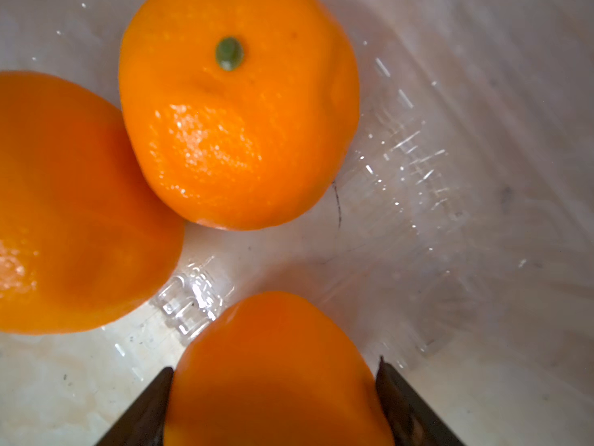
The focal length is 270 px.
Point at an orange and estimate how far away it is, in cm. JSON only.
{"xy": [240, 138], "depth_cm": 7.0}
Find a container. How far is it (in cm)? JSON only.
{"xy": [472, 251], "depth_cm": 12.0}
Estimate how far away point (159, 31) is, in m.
0.071
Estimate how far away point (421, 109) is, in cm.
11.7
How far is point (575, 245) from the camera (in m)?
0.117
